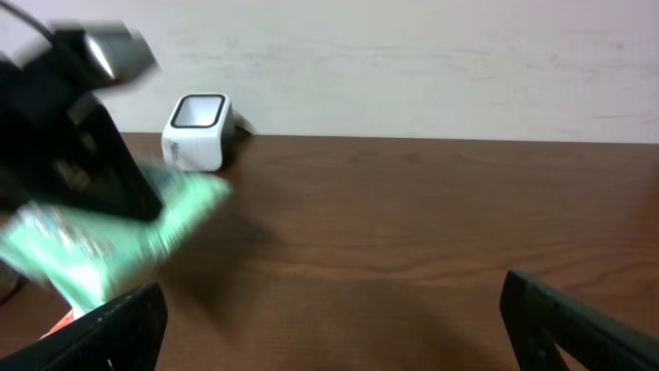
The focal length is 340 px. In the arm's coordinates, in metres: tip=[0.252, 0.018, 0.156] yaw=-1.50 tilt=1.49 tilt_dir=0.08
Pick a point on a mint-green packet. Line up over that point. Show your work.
Mint-green packet: at (93, 251)
Spot straight below the gripper: below the picture
Gap right in the picture ≈ -0.127 m
Gap up in the picture ≈ 0.072 m
Picture right, in the arm's axes = (cos(yaw), sin(yaw)) = (cos(-1.50), sin(-1.50)) = (0.071, -0.997)
Picture up, in the arm's axes = (-sin(yaw), cos(yaw)) = (0.997, 0.071)
Move = gap right × picture right + gap up × picture up = -0.127 × (0.071, -0.997) + 0.072 × (0.997, 0.071) = (0.063, 0.132) m
Target = tip + move = (0.252, 0.018) + (0.063, 0.132) = (0.315, 0.150) m
Distance to move = √(0.063² + 0.132²) = 0.146 m
Lined up before the move (within 0.02 m)? 0.146 ≥ 0.02, so no
